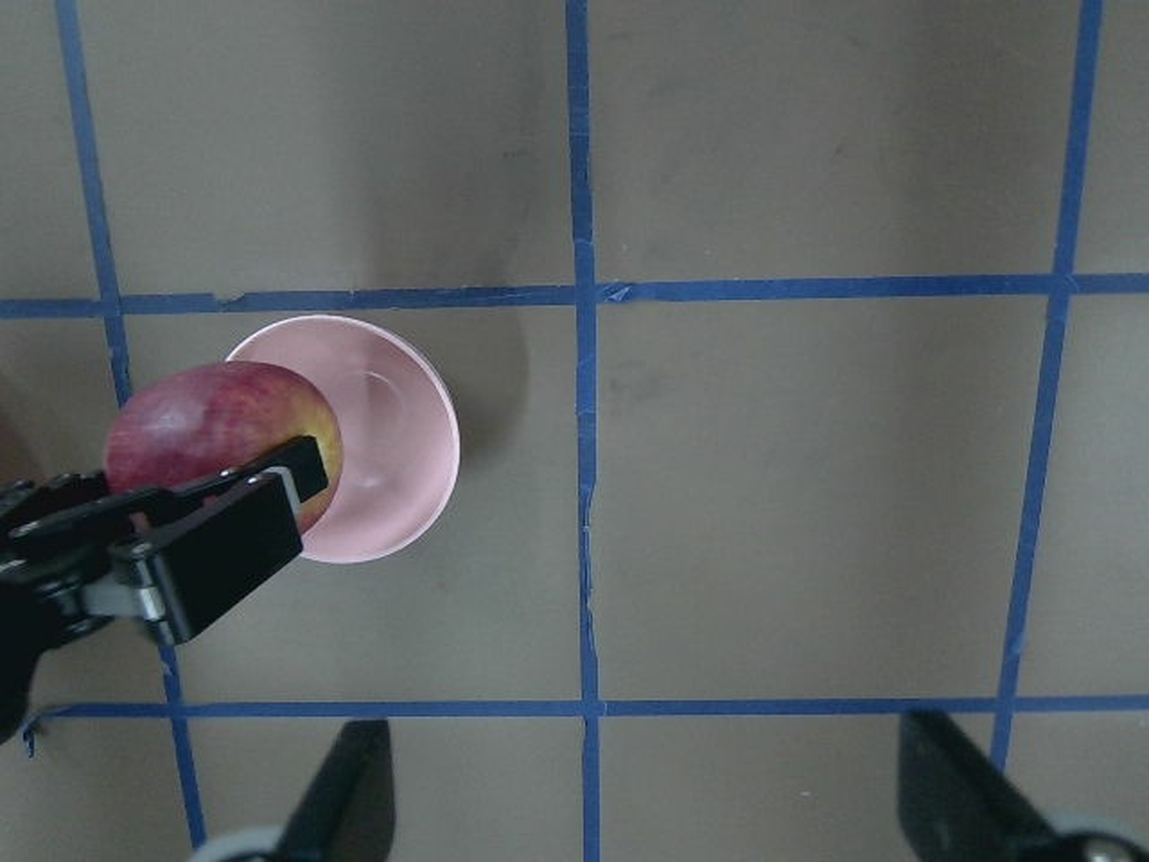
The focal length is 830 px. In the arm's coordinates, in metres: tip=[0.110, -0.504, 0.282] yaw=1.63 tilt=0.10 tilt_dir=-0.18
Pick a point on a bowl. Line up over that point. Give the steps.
Bowl: at (388, 399)
Going straight down, the gripper lands at: (617, 438)
Offset right in the picture ≈ -0.119 m
Offset up in the picture ≈ 0.023 m
Picture right, in the arm's axes = (cos(yaw), sin(yaw)) = (cos(1.63), sin(1.63)) = (-0.059, 0.998)
Picture up, in the arm's axes = (-sin(yaw), cos(yaw)) = (-0.998, -0.059)
Move = offset right × picture right + offset up × picture up = -0.119 × (-0.059, 0.998) + 0.023 × (-0.998, -0.059) = (-0.016, -0.120) m
Goal = tip + move = (0.110, -0.504) + (-0.016, -0.120) = (0.094, -0.624) m
Distance to move = √((-0.016)² + (-0.120)²) = 0.121 m
Lined up before moving (within 0.02 m)? 0.121 ≥ 0.02, so no
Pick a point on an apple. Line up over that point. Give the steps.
Apple: at (212, 417)
Going straight down, the gripper lands at: (617, 438)
Offset right in the picture ≈ -0.142 m
Offset up in the picture ≈ 0.040 m
Picture right, in the arm's axes = (cos(yaw), sin(yaw)) = (cos(1.63), sin(1.63)) = (-0.059, 0.998)
Picture up, in the arm's axes = (-sin(yaw), cos(yaw)) = (-0.998, -0.059)
Move = offset right × picture right + offset up × picture up = -0.142 × (-0.059, 0.998) + 0.040 × (-0.998, -0.059) = (-0.032, -0.144) m
Goal = tip + move = (0.110, -0.504) + (-0.032, -0.144) = (0.078, -0.648) m
Distance to move = √((-0.032)² + (-0.144)²) = 0.148 m
Lined up before moving (within 0.02 m)? 0.148 ≥ 0.02, so no
